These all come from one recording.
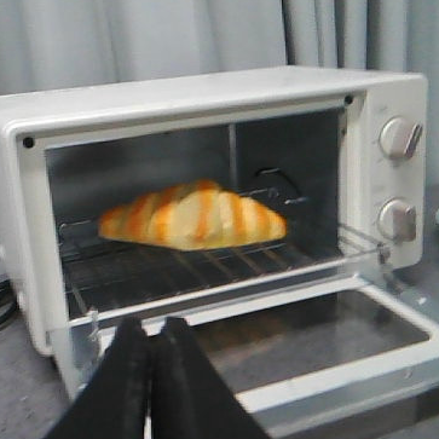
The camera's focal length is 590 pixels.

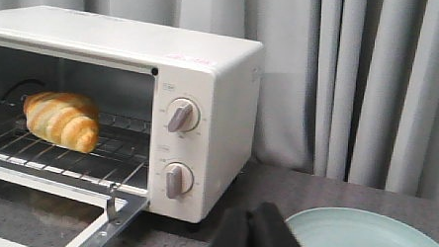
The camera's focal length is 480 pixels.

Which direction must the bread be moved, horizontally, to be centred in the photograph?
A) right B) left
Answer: A
